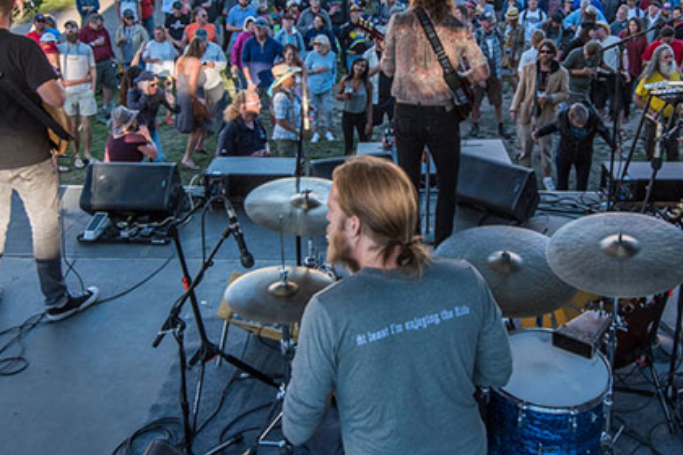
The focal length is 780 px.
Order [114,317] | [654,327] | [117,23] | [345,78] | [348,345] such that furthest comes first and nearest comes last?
[117,23] → [345,78] → [114,317] → [654,327] → [348,345]

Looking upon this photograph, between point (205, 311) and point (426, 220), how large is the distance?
1.76 meters

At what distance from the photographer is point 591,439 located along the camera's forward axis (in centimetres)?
296

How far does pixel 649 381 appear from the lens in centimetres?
414

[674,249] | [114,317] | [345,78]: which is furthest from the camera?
[345,78]

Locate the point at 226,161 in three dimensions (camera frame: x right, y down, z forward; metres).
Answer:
(-0.96, -0.58, 6.88)

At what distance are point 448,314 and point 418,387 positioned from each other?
233mm

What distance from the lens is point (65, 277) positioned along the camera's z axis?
546 centimetres

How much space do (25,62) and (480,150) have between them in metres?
3.81

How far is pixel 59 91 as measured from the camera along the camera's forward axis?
4.35 m

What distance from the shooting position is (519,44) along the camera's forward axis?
13569 mm

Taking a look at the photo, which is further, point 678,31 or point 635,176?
point 678,31

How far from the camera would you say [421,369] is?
2.32m

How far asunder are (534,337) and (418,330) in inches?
48.7

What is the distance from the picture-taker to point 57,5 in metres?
20.4

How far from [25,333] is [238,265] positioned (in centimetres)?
138

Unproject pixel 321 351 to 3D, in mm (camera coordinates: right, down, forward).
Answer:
(-49, 356, 2327)

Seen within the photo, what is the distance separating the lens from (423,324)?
229cm

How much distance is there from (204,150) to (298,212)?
684cm

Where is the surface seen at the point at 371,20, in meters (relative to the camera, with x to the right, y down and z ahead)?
(0.66, -4.23, 15.70)

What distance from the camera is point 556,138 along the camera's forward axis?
852 cm

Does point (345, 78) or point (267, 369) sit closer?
point (267, 369)

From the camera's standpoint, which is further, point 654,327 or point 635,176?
point 635,176
